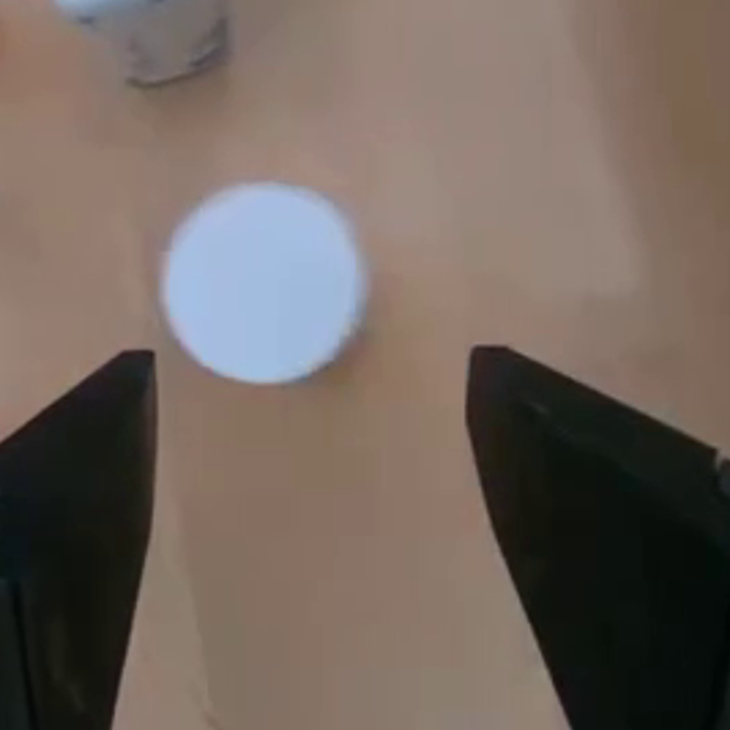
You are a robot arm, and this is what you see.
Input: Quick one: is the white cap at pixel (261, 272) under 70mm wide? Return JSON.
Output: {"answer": true}
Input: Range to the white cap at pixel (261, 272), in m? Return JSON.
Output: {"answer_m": 0.198}
